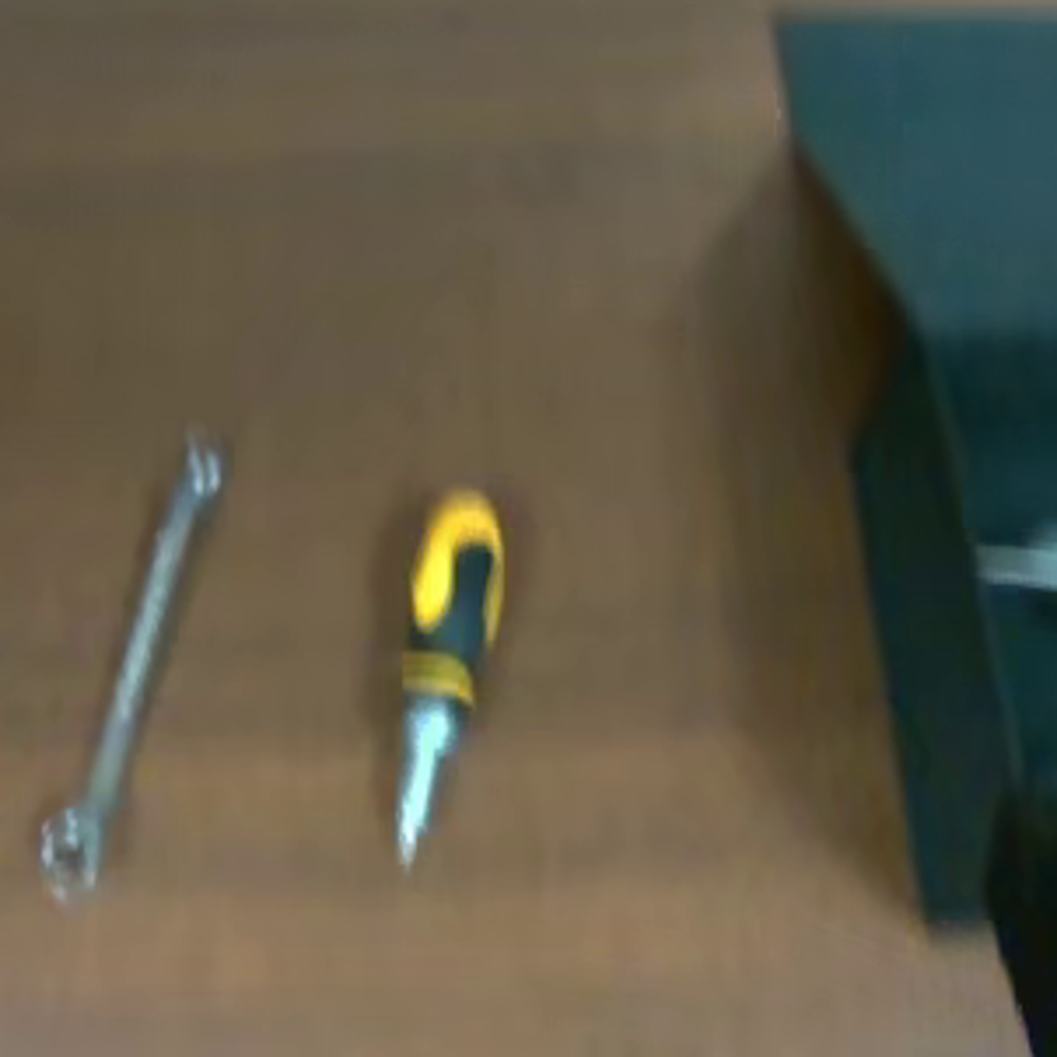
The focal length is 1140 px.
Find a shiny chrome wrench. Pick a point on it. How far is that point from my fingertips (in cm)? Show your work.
Where the fingertips would meet: at (448, 835), depth ≈ 9.5 cm
Shiny chrome wrench: at (75, 838), depth ≈ 37.2 cm
Forward = object depth - fingertip depth = 37.2 - 9.5 = 27.7 cm
Right of the fingertips ≈ -12.6 cm
Down from the fingertips ≈ 10.0 cm
Total distance = √(forward² + right² + down²) = √(27.7² + (-12.6)² + 10.0²) = 32.0 cm
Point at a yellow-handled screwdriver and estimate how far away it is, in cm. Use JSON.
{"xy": [463, 551], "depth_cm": 39.1}
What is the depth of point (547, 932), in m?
0.360
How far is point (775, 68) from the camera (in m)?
0.540
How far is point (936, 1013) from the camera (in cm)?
34.7
